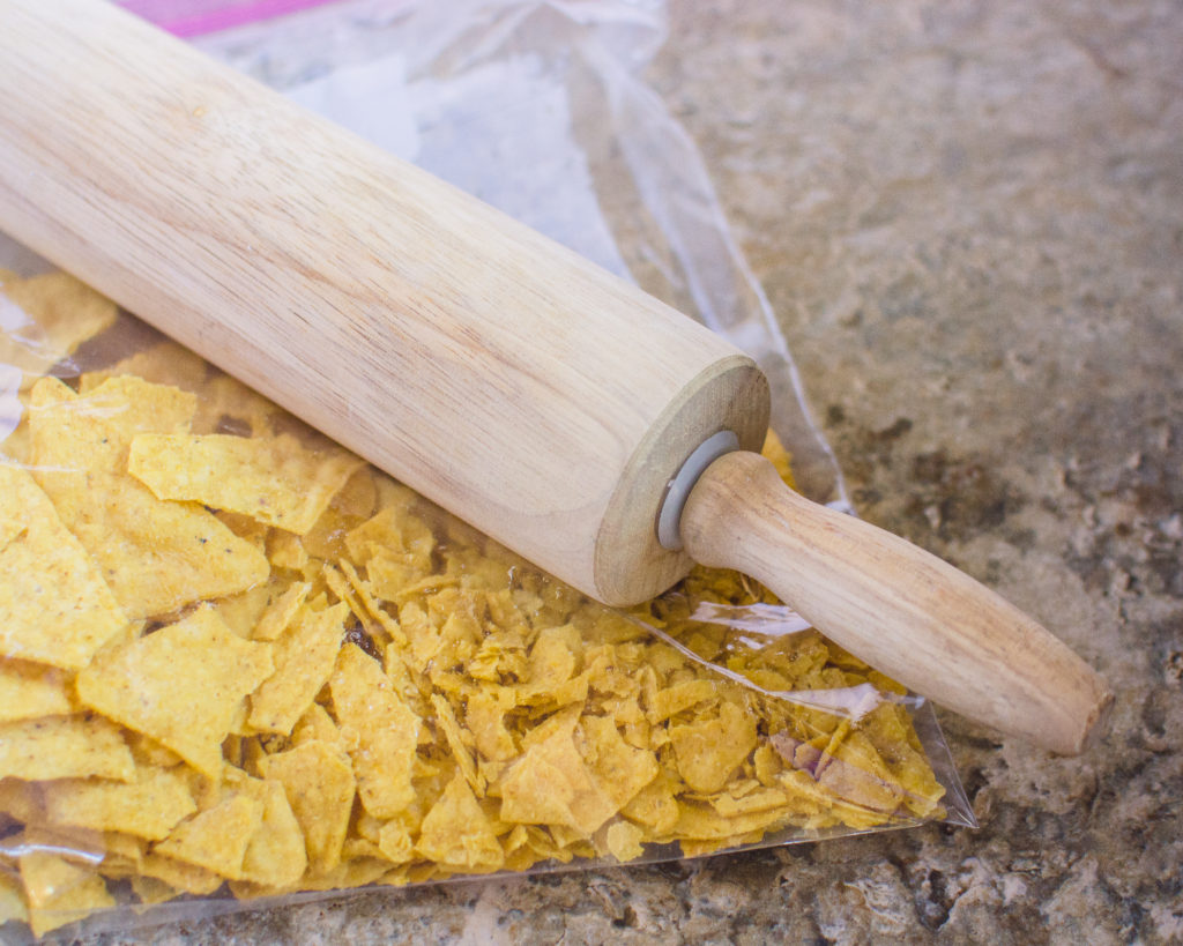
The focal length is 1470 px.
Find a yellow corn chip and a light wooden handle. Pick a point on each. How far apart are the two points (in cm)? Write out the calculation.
Yellow corn chip: at (125, 507), depth ~ 29.7 cm
Light wooden handle: at (894, 608), depth ~ 27.0 cm
Difference in the image plane ~ 15.1 cm
Depth difference = 29.7 - 27.0 = 2.7 cm
Distance = sqrt(difference in the image plane**2 + depth difference**2) = sqrt(15.1**2 + 2.7**2) = 15.3 cm
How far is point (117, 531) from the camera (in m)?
0.295
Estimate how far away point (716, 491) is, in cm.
28.7
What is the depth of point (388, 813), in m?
0.281
